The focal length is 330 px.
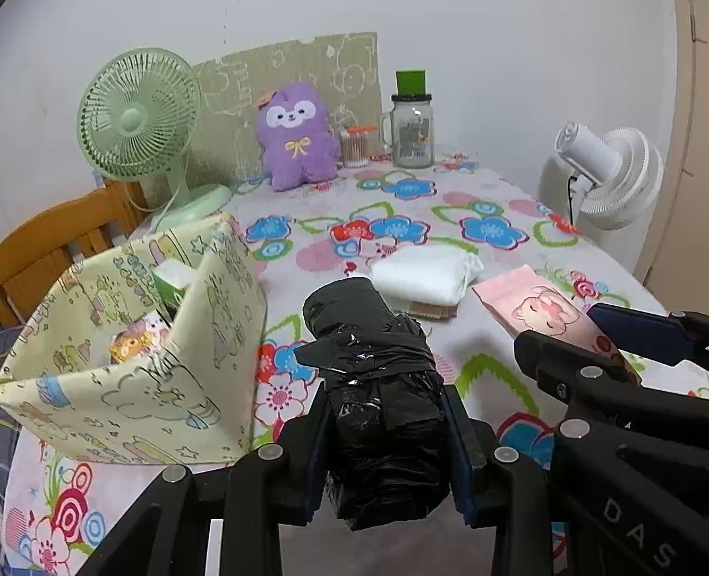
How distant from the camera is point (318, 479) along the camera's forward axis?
3.02 inches

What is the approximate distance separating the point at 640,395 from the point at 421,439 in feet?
0.211

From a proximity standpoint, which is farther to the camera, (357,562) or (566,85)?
(566,85)

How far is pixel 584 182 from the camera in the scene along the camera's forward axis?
2.002 feet

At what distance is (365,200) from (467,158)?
292mm

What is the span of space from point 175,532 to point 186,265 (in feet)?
0.684

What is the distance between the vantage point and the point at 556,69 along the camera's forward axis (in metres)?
0.577

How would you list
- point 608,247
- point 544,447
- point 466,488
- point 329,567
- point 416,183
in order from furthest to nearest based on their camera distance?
point 608,247, point 416,183, point 544,447, point 329,567, point 466,488

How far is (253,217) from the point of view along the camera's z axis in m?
0.476

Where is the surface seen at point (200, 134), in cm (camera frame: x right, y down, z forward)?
(-33.3, -32.9, 58.7)

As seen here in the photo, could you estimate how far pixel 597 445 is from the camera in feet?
0.155

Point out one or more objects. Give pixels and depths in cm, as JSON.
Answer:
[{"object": "squashy black bag roll", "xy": [375, 376], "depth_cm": 10.1}]

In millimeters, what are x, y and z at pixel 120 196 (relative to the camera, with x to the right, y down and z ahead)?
(-521, -208, 567)

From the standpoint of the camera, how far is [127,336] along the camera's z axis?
193 mm

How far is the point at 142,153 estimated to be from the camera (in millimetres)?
391

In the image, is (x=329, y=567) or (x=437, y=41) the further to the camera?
(x=437, y=41)

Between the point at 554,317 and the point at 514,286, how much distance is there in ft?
0.084

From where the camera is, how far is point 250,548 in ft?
0.145
